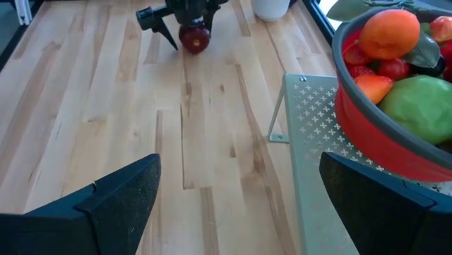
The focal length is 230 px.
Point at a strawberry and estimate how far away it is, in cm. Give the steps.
Pixel: (374, 84)
Edges: (365, 74), (385, 94)
Span in pixels = sqrt((385 - 365)**2 + (94 - 74)**2) = 28 px
Real span ~ 2.3 cm
Depth = focal length * real span / span in pixels = 230 * 2.3 / 28 = 18.9 cm
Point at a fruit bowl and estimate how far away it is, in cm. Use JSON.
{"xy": [408, 156], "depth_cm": 17.3}
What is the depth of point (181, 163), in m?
0.364
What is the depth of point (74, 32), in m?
0.545
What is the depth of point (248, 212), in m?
0.326
